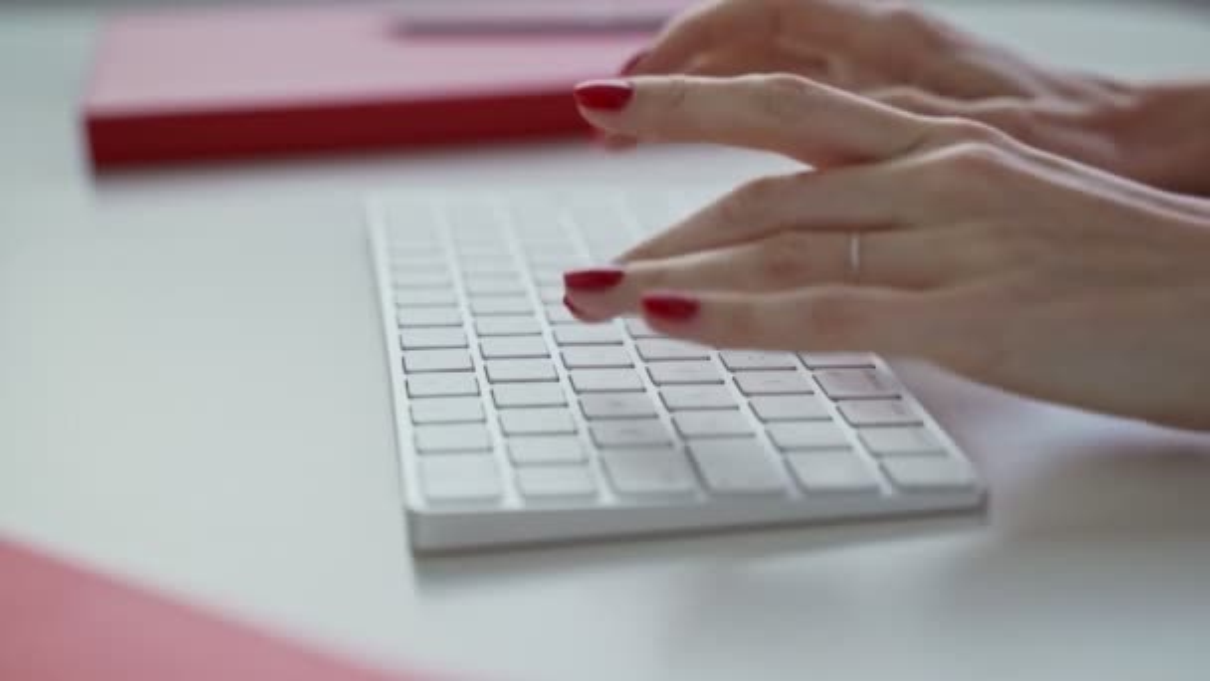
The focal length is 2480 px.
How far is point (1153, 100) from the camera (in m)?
0.709
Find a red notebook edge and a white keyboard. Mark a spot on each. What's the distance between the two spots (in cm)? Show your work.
Red notebook edge: pixel (323, 128), depth ~ 83.2 cm
White keyboard: pixel (613, 391), depth ~ 56.6 cm
Gap across the image ~ 12.7 cm
Depth gap = 83.2 - 56.6 = 26.6 cm
Total distance = sqrt(gap across the image**2 + depth gap**2) = sqrt(12.7**2 + 26.6**2) = 29.5 cm
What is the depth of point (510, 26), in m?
0.956
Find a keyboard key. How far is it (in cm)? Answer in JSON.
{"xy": [737, 466], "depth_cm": 52.6}
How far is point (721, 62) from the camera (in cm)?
74.0
